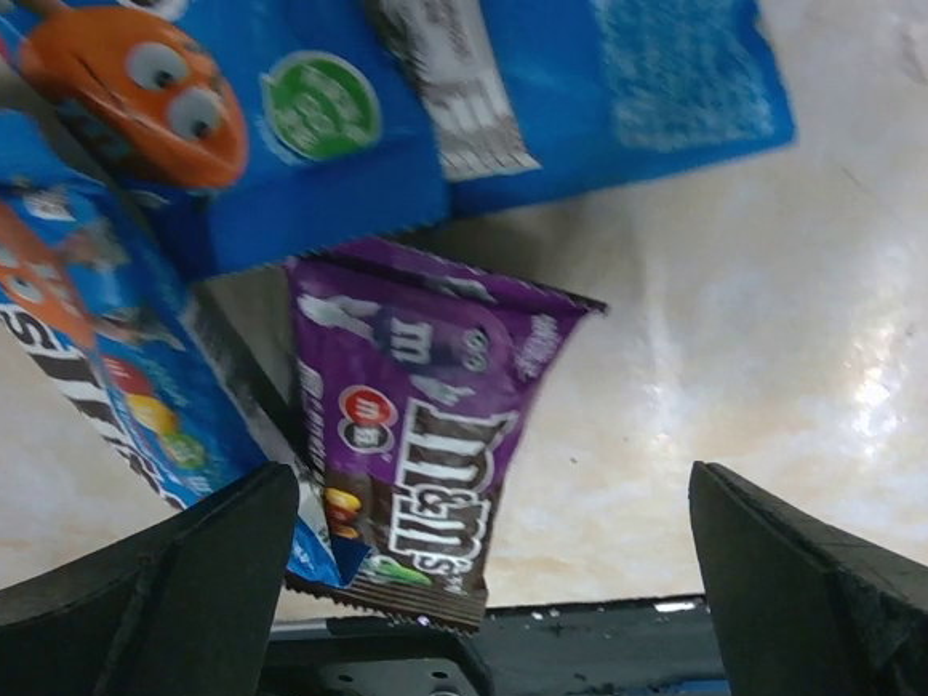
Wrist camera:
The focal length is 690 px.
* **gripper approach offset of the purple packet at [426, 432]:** 6 mm
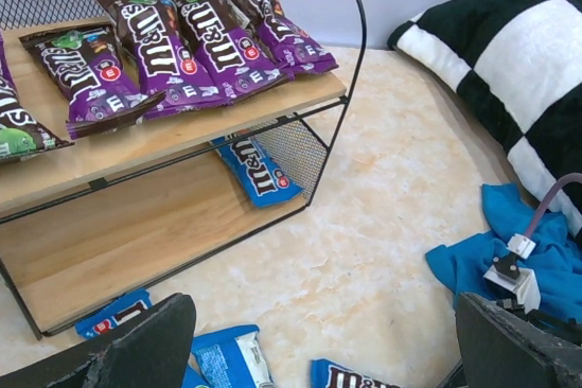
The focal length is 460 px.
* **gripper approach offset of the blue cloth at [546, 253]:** 242 mm
